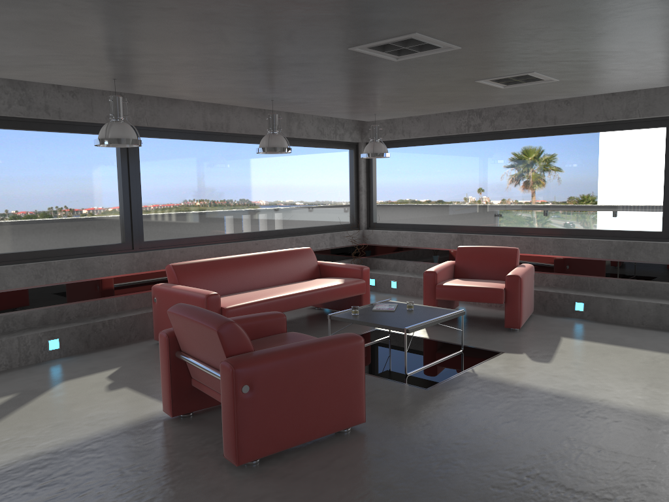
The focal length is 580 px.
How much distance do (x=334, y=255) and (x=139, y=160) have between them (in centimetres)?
365

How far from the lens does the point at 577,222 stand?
25.5ft

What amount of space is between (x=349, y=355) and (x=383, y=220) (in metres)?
6.21

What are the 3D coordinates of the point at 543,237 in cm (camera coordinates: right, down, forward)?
(285, -18, 792)

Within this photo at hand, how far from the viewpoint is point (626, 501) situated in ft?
10.1

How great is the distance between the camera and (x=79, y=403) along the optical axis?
4.65m

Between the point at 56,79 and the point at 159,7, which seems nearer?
the point at 159,7

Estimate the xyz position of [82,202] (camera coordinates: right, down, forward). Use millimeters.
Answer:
(-2834, -548, 6519)

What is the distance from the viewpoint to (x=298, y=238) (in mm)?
8879

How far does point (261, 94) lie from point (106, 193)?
2279 mm

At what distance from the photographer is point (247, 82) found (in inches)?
205

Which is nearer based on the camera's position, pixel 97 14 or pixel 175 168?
pixel 97 14

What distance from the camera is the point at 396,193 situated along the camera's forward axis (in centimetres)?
970

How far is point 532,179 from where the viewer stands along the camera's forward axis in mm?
8127

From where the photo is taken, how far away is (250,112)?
8.03 m

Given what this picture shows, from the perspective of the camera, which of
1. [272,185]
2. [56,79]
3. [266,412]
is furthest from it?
[272,185]

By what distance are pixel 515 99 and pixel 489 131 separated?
177 centimetres

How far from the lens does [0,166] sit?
5875 mm

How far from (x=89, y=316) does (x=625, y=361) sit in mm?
5603

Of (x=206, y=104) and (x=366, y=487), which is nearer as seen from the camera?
(x=366, y=487)

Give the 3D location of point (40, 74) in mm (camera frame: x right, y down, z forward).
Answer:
(-2391, -1430, 4706)

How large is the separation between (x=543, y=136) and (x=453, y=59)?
404 cm

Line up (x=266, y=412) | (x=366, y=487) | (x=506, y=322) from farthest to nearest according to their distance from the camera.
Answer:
(x=506, y=322) → (x=266, y=412) → (x=366, y=487)
